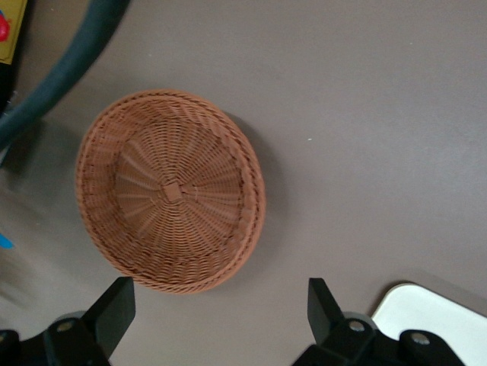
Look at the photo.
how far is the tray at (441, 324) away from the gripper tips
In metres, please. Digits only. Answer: 0.397
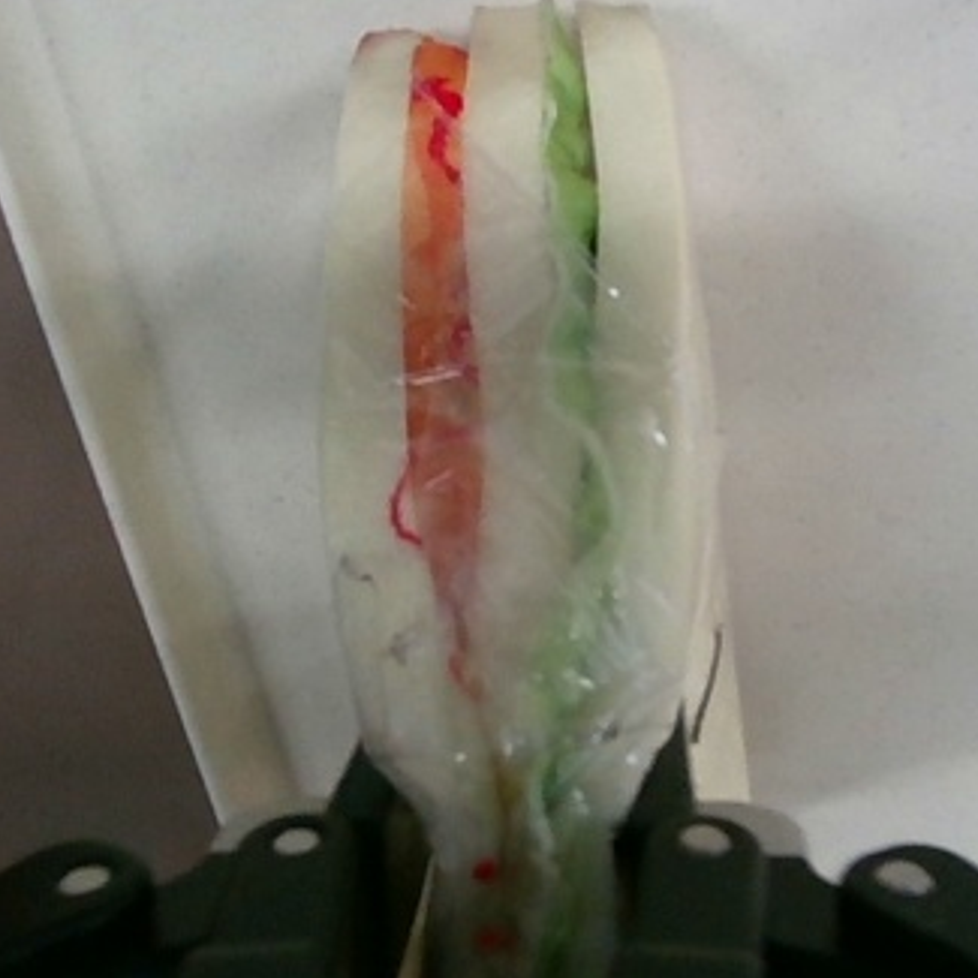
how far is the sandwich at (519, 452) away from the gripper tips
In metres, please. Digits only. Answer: 0.052
